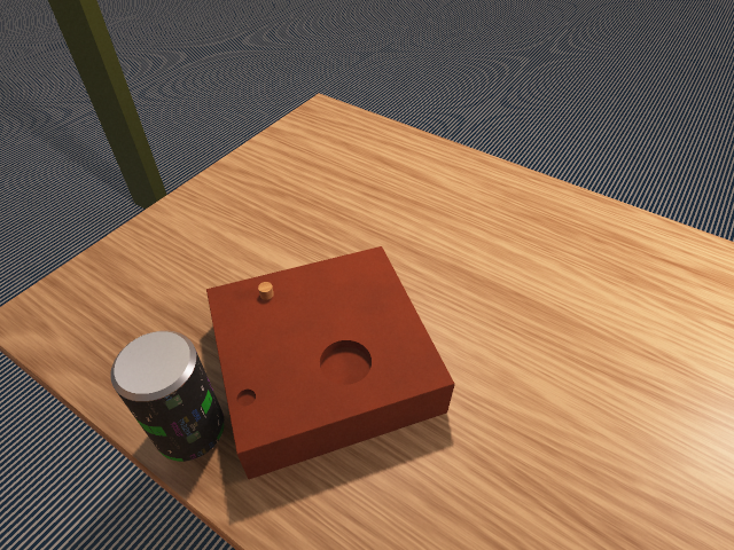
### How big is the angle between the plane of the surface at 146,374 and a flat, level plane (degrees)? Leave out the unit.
0

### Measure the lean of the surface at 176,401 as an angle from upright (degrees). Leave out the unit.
0

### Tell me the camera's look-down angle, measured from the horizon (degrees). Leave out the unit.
48

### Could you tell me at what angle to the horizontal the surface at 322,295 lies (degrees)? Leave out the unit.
0

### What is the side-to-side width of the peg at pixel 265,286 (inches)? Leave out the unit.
0.6

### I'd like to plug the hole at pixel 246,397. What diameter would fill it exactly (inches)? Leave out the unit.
0.7

